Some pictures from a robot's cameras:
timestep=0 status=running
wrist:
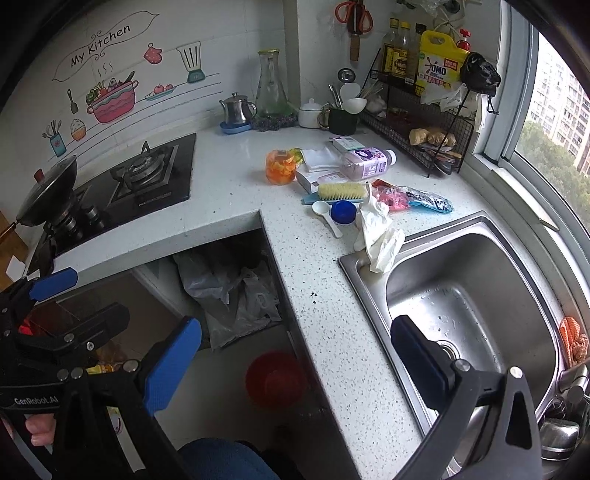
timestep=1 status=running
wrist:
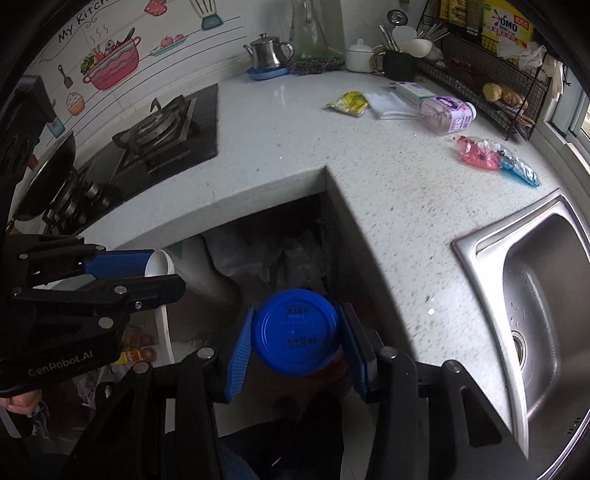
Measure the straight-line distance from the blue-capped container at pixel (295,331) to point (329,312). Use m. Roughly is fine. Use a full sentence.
Measured point to point, the blue-capped container at pixel (295,331) and point (329,312) are 0.02 m apart.

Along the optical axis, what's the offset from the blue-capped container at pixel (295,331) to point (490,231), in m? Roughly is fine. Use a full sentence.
Depth-wise, point (490,231) exceeds the blue-capped container at pixel (295,331) by 0.09 m.

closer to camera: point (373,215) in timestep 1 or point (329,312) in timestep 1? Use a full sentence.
Of the two, point (373,215) in timestep 1 and point (329,312) in timestep 1, the one nearest the camera is point (329,312) in timestep 1.

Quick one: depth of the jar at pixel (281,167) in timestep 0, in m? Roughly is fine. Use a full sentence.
The distance from the camera to the jar at pixel (281,167) in timestep 0 comes out to 0.42 m.

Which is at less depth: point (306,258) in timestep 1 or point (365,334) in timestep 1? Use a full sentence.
Of point (365,334) in timestep 1 and point (306,258) in timestep 1, the one nearer the lens is point (365,334) in timestep 1.

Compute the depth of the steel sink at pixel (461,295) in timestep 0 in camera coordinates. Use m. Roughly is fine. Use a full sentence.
Relative to the camera, the steel sink at pixel (461,295) in timestep 0 sits at a depth of 0.47 m.

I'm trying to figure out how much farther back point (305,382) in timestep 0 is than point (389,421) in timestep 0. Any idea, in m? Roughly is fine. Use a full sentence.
From the viewpoint, point (305,382) in timestep 0 is farther than point (389,421) in timestep 0 by approximately 0.58 m.

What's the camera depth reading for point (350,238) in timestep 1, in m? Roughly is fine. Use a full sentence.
The camera sees point (350,238) in timestep 1 at a depth of 0.26 m.

